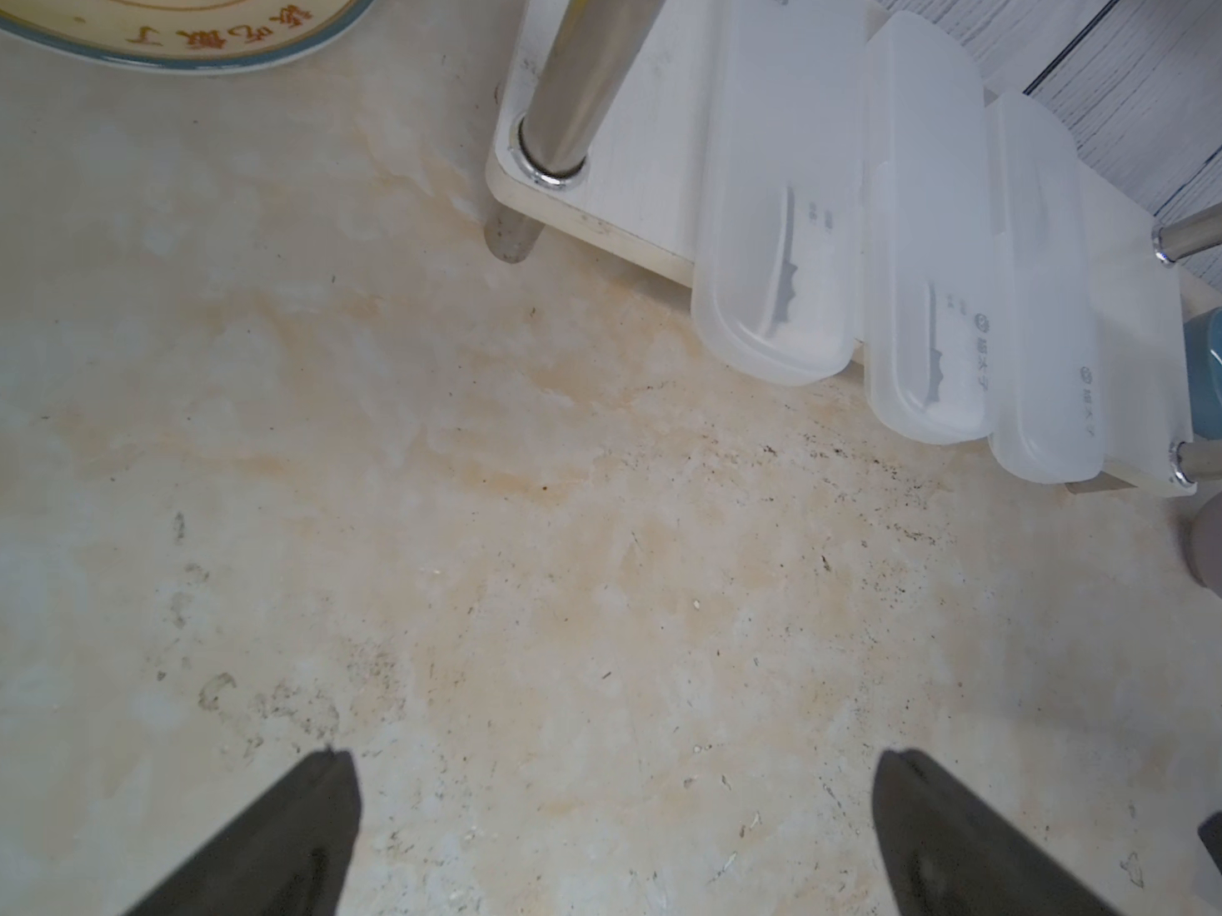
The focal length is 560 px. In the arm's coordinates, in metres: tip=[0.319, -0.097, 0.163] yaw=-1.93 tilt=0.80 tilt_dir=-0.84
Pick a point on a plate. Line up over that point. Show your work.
Plate: pixel (249, 22)
Going straight down, the gripper lands at: (440, 658)
Error right in the image ≈ -0.092 m
Error up in the image ≈ 0.234 m
Image right, in the arm's axes = (cos(yaw), sin(yaw)) = (cos(-1.93), sin(-1.93)) = (-0.352, -0.936)
Image up, in the arm's axes = (-sin(yaw), cos(yaw)) = (0.936, -0.352)
Move = error right * image right + error up * image up = -0.092 * (-0.352, -0.936) + 0.234 * (0.936, -0.352) = (0.251, 0.004) m
Target = tip + move = (0.319, -0.097) + (0.251, 0.004) = (0.570, -0.093) m
Distance to move = sqrt(0.251^2 + 0.004^2) = 0.251 m
Lined up before the move (within 0.02 m)? 0.251 >= 0.02, so no
